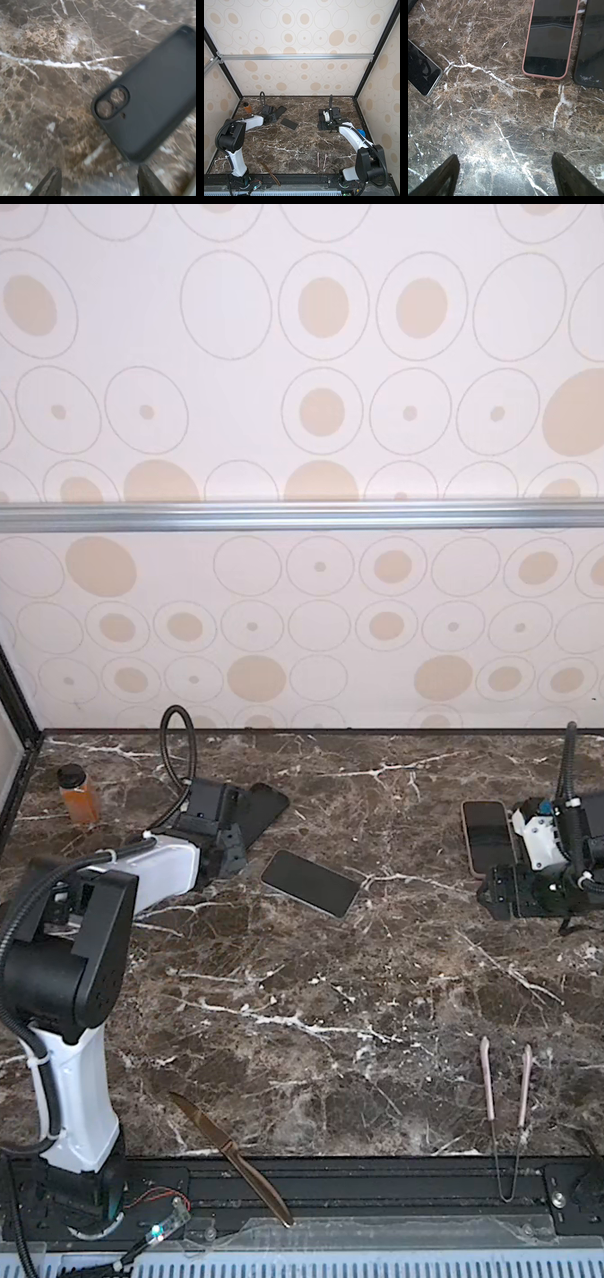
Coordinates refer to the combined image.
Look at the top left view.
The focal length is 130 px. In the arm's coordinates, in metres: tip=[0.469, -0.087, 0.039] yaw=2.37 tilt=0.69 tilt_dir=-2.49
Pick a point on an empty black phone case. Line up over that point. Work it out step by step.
Empty black phone case: at (156, 96)
Going straight down, the gripper lands at: (95, 165)
Error right in the picture ≈ 0.064 m
Error up in the picture ≈ 0.062 m
Picture right, in the arm's axes = (cos(yaw), sin(yaw)) = (cos(2.37), sin(2.37)) = (-0.717, 0.697)
Picture up, in the arm's axes = (-sin(yaw), cos(yaw)) = (-0.697, -0.717)
Move = error right * picture right + error up * picture up = 0.064 * (-0.717, 0.697) + 0.062 * (-0.697, -0.717) = (-0.089, 0.000) m
Goal = tip + move = (0.469, -0.087) + (-0.089, 0.000) = (0.380, -0.087) m
Distance to move = sqrt((-0.089)^2 + 0.000^2) = 0.089 m
Already lined up (within 0.02 m)? 0.089 >= 0.02, so no
